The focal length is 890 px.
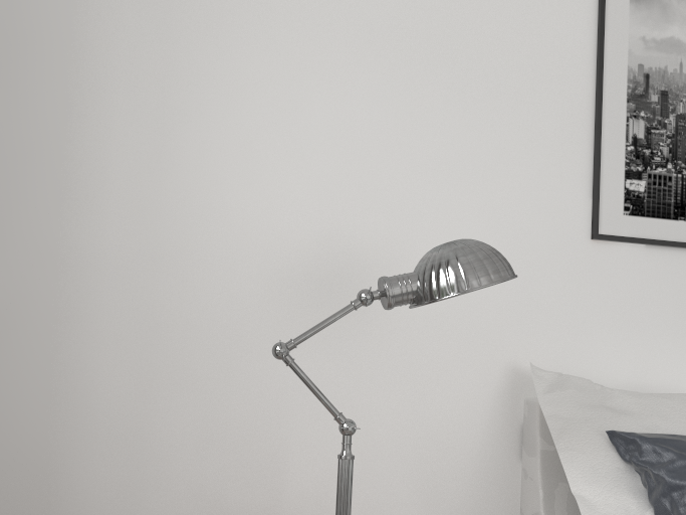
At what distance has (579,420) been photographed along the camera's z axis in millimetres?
2136

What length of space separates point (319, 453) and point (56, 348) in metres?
0.69

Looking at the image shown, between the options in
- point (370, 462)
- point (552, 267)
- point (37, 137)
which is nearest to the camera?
point (37, 137)

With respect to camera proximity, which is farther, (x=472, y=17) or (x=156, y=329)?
(x=472, y=17)

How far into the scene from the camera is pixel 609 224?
249 cm

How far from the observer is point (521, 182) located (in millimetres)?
2435

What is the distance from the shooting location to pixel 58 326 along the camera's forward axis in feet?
6.78

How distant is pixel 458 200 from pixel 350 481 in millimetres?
928

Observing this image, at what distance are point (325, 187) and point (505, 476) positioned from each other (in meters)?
0.89

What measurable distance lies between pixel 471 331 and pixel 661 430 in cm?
52

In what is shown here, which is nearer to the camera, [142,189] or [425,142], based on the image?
[142,189]

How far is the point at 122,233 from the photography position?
2129mm

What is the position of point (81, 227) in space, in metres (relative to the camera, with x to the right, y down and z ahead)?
(-0.62, -0.07, 2.11)

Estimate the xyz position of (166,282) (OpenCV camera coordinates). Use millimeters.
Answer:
(-428, 60, 2146)

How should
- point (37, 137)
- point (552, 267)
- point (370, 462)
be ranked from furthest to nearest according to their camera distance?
point (552, 267) → point (370, 462) → point (37, 137)

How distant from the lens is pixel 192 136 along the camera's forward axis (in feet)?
7.22

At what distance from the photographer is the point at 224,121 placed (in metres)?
2.23

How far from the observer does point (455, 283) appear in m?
1.71

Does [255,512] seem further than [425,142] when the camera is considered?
No

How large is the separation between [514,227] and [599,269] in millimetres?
272

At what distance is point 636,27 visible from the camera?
257 cm

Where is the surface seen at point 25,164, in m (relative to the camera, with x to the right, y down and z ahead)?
(-0.75, -0.22, 2.09)

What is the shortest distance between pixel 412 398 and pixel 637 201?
85 centimetres
